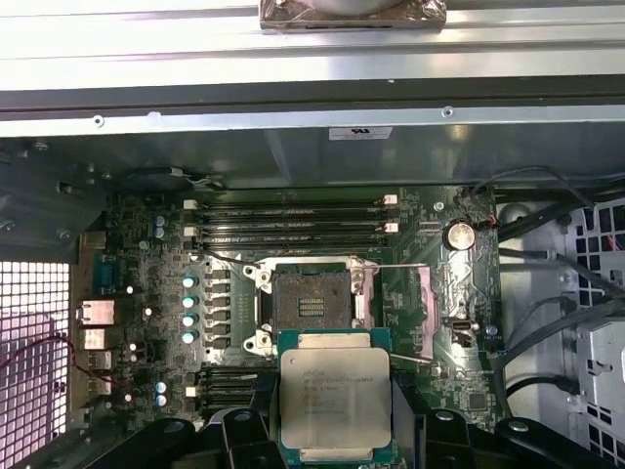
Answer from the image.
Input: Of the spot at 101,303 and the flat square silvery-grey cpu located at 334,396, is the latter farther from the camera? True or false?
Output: false
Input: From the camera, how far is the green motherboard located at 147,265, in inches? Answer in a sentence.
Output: The green motherboard located at 147,265 lies at roughly 11.8 in from the camera.
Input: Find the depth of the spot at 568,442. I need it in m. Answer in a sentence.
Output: The z-distance from the camera to the spot at 568,442 is 0.098 m.
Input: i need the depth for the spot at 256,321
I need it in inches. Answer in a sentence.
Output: Looking through the camera, the spot at 256,321 is about 11.3 in away.
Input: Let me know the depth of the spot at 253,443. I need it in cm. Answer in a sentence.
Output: Along the camera's viewing axis, the spot at 253,443 is 9.6 cm out.
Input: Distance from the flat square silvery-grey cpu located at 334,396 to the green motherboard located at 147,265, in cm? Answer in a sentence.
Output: The green motherboard located at 147,265 and the flat square silvery-grey cpu located at 334,396 are 20.5 cm apart.
